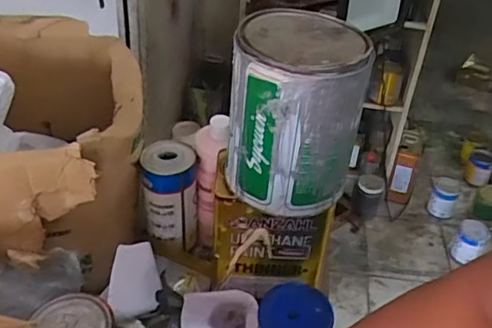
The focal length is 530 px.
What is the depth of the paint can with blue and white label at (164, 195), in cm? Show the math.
Endpoints: (172, 139), (172, 247)
True span ~ 17.4 cm
Apparent span = 247 - 139 = 108 px
Depth = focal length * true span / apparent span = 530 * 17.4 / 108 = 85.4 cm
